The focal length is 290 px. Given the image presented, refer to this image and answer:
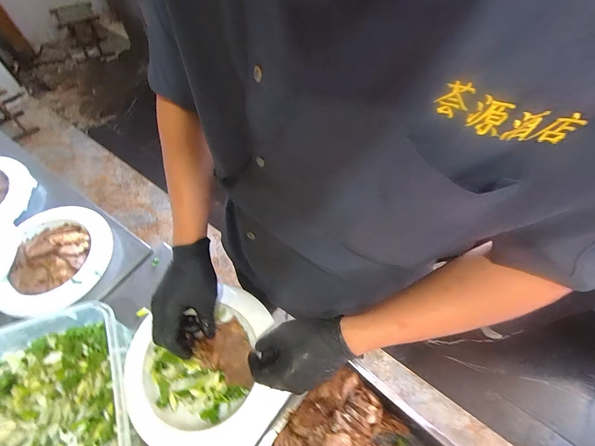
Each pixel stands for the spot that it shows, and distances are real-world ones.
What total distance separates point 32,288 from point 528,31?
2.514 feet

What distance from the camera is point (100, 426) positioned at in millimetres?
433

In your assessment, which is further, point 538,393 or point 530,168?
point 538,393

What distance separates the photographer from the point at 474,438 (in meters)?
1.17

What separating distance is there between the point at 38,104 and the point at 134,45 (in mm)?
756

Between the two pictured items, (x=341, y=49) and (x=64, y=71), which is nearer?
(x=341, y=49)

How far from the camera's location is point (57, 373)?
0.47 metres

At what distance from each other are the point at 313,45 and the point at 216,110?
0.414ft

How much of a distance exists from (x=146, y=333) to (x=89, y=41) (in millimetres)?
2249

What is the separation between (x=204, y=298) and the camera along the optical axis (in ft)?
1.37

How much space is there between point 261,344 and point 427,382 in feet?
3.85

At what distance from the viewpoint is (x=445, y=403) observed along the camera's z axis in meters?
1.23

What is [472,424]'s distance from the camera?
3.917 feet

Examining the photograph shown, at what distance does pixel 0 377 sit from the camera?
457 mm

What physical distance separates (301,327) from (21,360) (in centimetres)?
48.5

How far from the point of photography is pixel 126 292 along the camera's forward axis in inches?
23.58

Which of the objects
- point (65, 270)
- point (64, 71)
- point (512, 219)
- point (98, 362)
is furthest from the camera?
point (64, 71)

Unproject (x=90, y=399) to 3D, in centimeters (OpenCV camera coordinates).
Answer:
(-35.6, 30.4, 47.2)

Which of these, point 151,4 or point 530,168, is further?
point 151,4

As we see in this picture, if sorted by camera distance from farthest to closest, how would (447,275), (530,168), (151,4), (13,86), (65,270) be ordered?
(13,86) → (65,270) → (447,275) → (151,4) → (530,168)

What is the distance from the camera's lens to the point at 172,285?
396 mm

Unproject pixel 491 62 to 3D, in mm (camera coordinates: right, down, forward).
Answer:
(110, -91, 173)

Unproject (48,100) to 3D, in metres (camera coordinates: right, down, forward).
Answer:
(-1.320, -0.648, 1.501)
